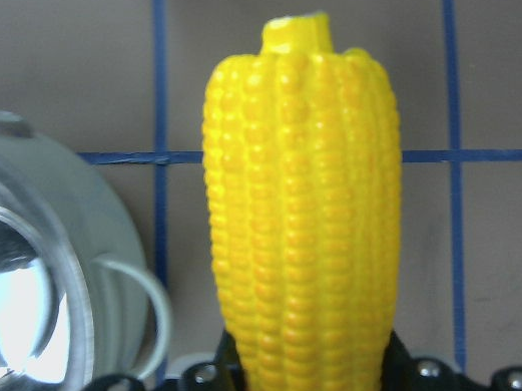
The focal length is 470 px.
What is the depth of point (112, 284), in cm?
27.4
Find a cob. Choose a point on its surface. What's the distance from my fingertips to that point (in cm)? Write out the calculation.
Where the fingertips would meet: at (303, 329), depth ≈ 16.0 cm
Cob: at (302, 153), depth ≈ 10.8 cm
Forward = object depth − fingertip depth = 10.8 − 16.0 = -5.2 cm
Right of the fingertips ≈ -0.4 cm
Down from the fingertips ≈ -5.9 cm
Total distance = √(forward² + right² + down²) = √((-5.2)² + (-0.4)² + (-5.9)²) = 7.9 cm
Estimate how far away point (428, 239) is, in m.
0.383
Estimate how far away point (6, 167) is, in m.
0.244
